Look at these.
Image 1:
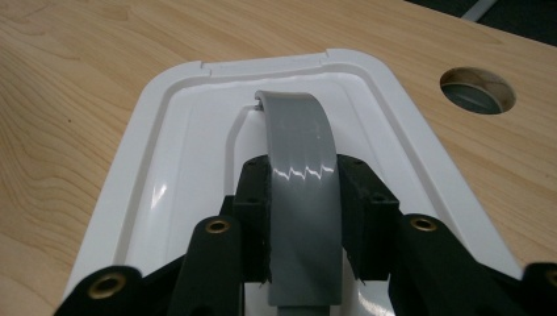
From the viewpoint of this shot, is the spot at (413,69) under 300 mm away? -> yes
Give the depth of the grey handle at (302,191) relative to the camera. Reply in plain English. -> Roughly 90 mm.
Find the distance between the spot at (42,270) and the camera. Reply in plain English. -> Roughly 144 mm from the viewpoint.
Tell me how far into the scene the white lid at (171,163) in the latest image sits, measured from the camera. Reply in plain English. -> The depth is 169 mm.
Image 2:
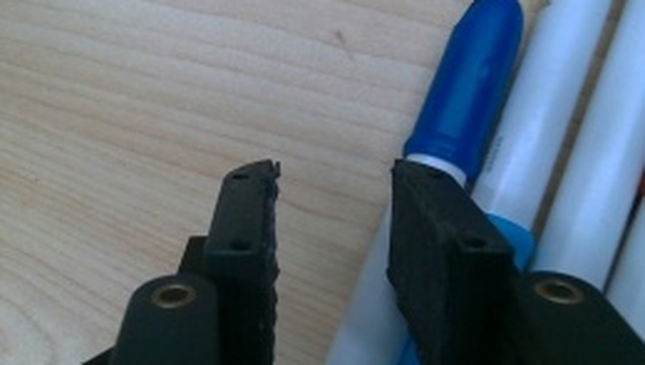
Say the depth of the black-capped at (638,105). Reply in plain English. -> I'd estimate 125 mm.
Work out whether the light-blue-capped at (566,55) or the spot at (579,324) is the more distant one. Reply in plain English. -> The light-blue-capped at (566,55) is further away.
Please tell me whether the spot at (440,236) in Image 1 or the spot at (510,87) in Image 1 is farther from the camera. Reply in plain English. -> The spot at (510,87) in Image 1 is further away.
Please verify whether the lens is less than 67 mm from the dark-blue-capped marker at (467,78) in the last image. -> no
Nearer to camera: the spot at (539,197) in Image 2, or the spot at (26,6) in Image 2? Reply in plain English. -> It's the spot at (539,197) in Image 2.
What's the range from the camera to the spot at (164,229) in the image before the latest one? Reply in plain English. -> It's about 145 mm away.
